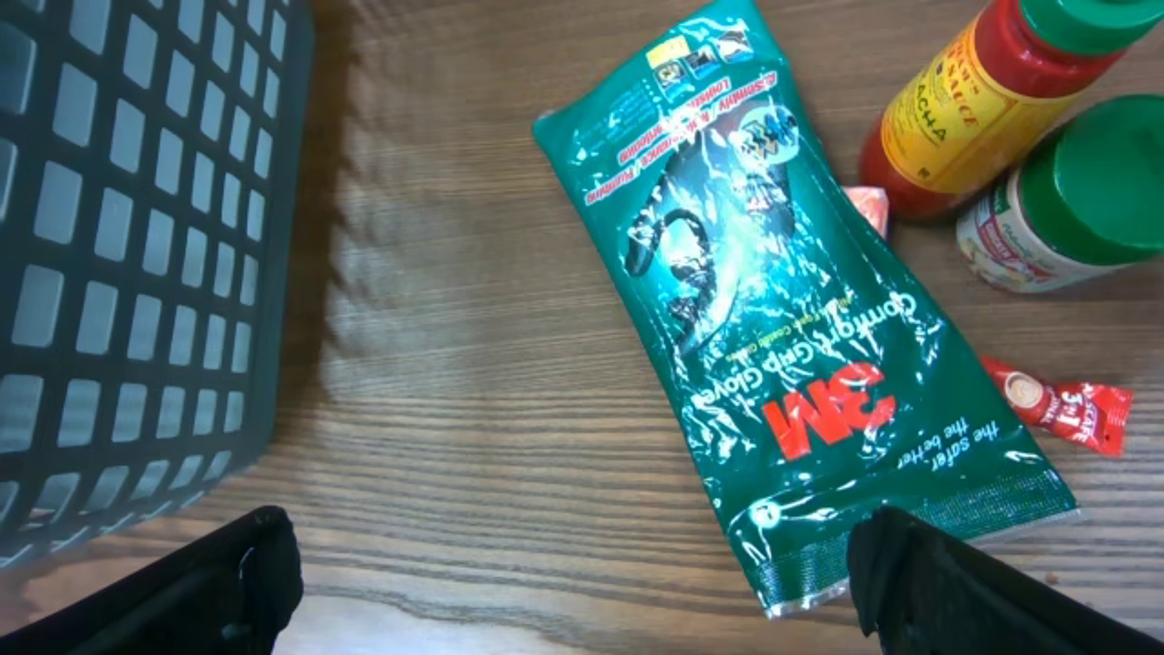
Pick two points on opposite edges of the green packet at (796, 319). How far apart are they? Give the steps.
Physical size ≈ 12.6 cm
Edge pixels: (670, 401), (893, 256)
Size in pixels = sqrt((893 - 670)^2 + (401 - 256)^2) = 266 px
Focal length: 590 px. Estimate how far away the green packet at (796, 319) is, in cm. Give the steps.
Depth = focal length * physical size / size in pixels = 590 * 12.6 / 266 = 27.9 cm
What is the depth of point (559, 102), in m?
0.36
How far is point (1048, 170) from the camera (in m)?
0.24
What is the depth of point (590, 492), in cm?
32.4
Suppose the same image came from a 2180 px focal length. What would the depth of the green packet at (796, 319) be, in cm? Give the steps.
Depth = focal length * physical size / size in pixels = 2180 * 12.6 / 266 = 103.3 cm
